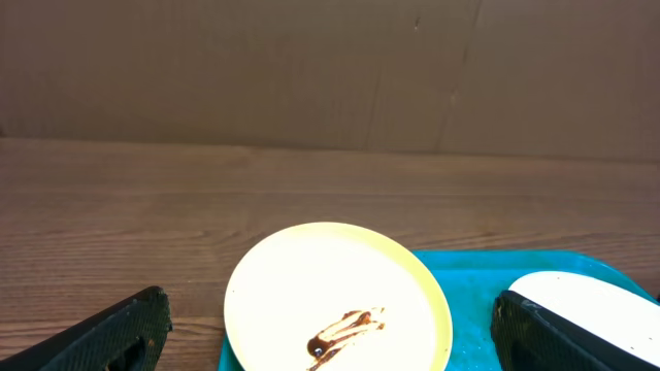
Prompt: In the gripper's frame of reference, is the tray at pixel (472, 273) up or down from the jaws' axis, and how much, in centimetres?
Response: down: 17.1

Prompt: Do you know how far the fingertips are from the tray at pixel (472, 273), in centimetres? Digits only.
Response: 31.2

